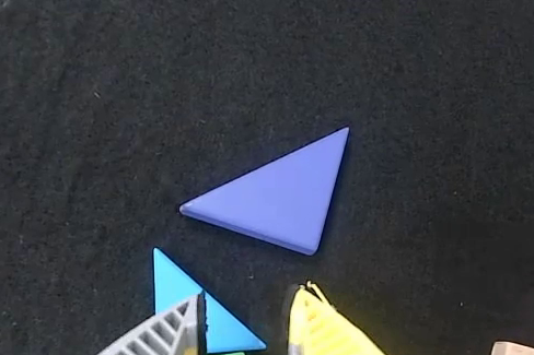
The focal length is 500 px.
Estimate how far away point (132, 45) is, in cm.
18.5
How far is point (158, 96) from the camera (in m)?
0.181
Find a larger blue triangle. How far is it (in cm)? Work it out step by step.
Position in the image: (277, 204)
Opposite edges: (262, 166), (304, 254)
Apparent size = sqrt((304 - 262)**2 + (254 - 166)**2) = 98 px
Actual size ~ 3.3 cm
Distance = focal length * actual size / apparent size = 500 * 3.3 / 98 = 16.8 cm
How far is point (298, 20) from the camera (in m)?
0.194
